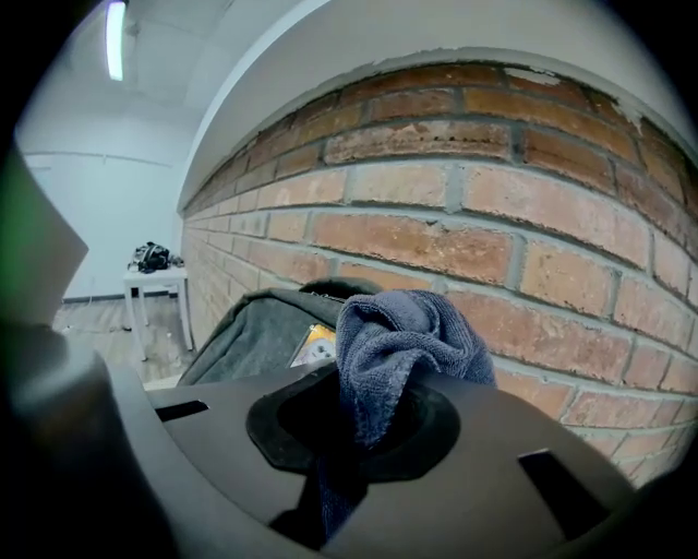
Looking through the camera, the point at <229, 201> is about 42 cm away.
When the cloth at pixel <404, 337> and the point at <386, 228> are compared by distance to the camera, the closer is the cloth at pixel <404, 337>.
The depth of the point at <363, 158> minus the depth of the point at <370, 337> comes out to 9 cm.
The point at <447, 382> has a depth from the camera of 6 cm.
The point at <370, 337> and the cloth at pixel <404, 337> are 2 cm apart.
